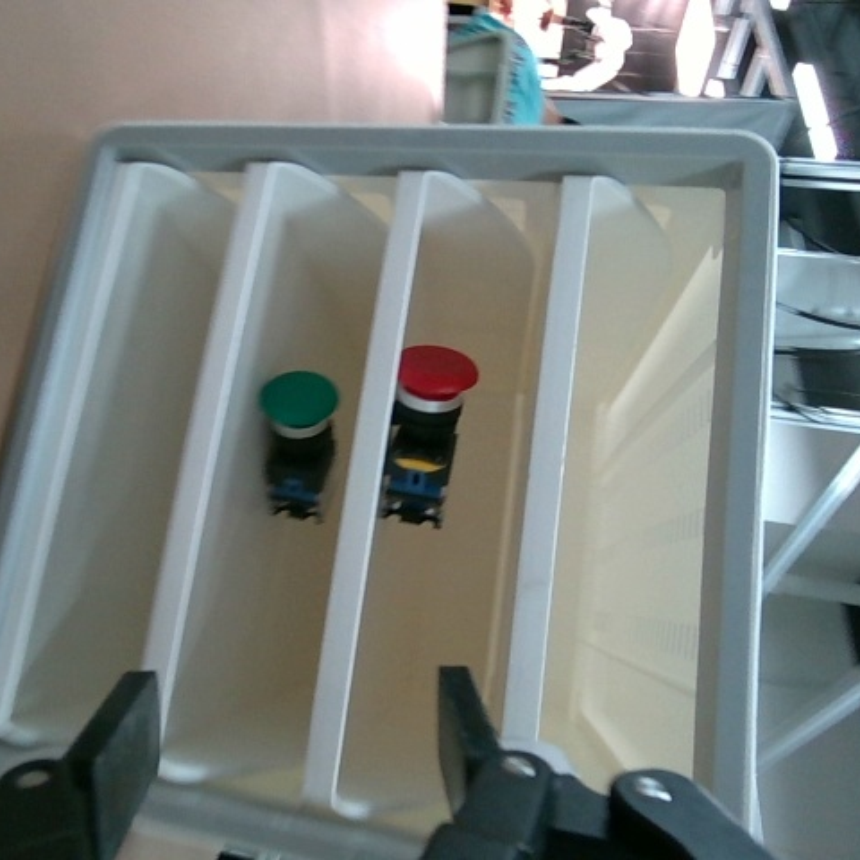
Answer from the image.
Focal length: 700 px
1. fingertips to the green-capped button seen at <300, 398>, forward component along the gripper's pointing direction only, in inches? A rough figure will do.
~7 inches
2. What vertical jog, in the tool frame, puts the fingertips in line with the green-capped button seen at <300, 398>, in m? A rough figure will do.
up 0.07 metres
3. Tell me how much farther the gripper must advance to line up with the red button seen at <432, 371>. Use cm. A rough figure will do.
~14 centimetres
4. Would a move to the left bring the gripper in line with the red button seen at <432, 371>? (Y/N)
N
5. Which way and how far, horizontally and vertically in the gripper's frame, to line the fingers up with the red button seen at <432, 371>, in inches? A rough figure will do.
right 2 inches; up 3 inches
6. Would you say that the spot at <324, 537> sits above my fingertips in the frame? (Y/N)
Y
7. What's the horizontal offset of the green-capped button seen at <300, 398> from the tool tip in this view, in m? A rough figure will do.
left 0.01 metres
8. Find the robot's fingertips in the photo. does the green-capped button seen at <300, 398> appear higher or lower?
higher
